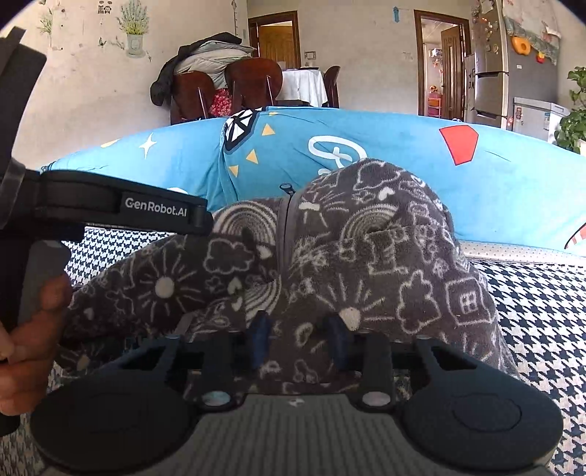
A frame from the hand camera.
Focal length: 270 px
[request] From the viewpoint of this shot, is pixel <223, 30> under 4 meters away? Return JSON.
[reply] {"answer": true}
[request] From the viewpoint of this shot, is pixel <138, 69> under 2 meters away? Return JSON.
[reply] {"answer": true}
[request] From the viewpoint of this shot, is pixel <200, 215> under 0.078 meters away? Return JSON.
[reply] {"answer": false}
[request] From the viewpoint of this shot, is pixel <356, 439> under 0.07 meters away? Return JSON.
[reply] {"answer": true}
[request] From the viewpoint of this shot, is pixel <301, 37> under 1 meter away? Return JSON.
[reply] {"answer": false}
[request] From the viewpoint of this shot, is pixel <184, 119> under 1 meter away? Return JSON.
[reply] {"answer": false}
